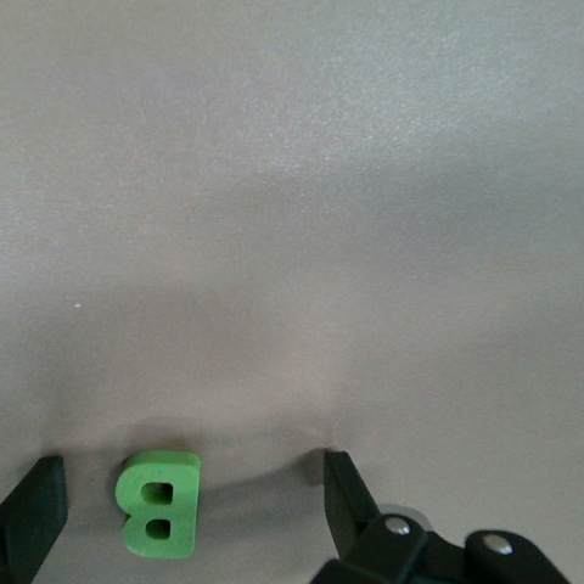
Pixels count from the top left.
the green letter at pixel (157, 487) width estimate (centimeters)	2.4
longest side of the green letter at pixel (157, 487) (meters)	0.033
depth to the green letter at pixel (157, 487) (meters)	0.147
